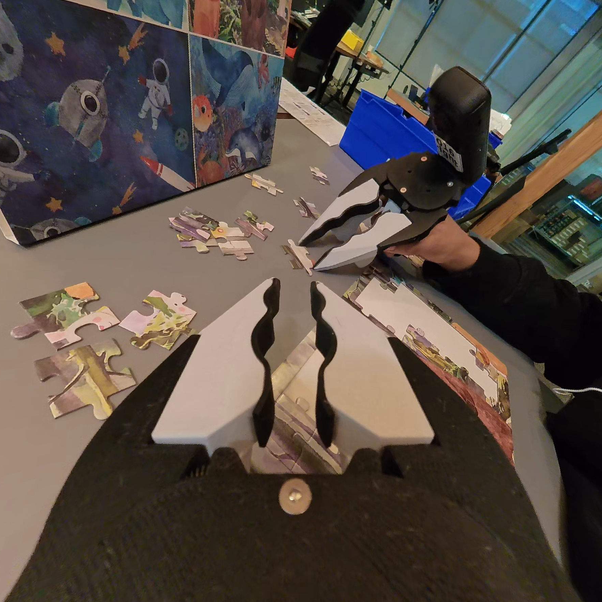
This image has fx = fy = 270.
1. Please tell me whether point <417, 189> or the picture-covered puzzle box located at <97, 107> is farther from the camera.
Point <417, 189>.
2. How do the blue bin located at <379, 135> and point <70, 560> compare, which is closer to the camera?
Point <70, 560>.
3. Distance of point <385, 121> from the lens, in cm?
52.5 centimetres.
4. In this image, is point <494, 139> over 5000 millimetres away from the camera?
No.
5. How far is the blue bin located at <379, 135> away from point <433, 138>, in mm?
196 millimetres.
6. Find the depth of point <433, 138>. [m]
0.648 metres.
